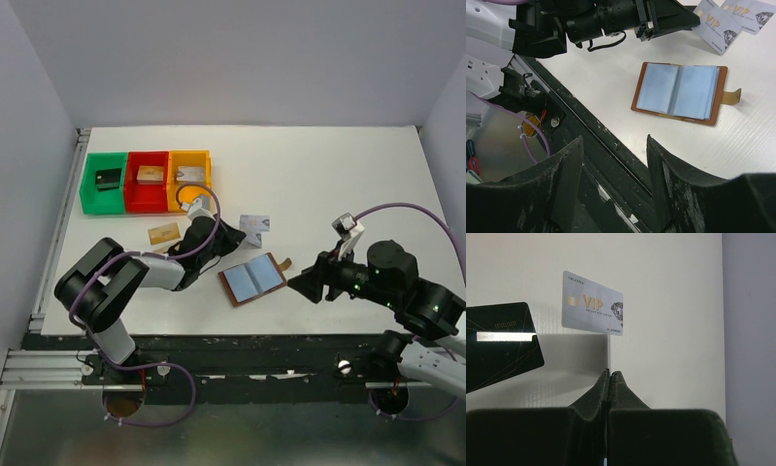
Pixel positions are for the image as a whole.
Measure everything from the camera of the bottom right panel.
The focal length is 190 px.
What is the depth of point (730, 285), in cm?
64.0
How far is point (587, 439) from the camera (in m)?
0.050
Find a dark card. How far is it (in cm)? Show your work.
Position in the image: (500, 347)
Opposite edges: (498, 304), (505, 379)
Apparent size = √((505 - 498)² + (379 - 304)²) = 75 px
Physical size ≈ 5.5 cm
Depth = focal length · physical size / apparent size = 190 · 5.5 / 75 = 13.9 cm
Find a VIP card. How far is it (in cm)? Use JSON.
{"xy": [593, 304], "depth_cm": 20.5}
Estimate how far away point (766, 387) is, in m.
0.577
